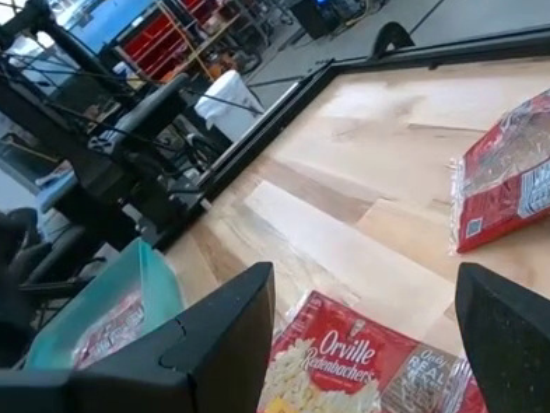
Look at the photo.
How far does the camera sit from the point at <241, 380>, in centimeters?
8.0 centimeters
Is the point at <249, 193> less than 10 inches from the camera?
no
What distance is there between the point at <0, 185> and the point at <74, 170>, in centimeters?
392.1 centimeters
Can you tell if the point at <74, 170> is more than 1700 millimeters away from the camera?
no
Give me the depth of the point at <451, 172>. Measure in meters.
0.362 meters
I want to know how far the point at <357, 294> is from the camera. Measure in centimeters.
33.1 centimeters
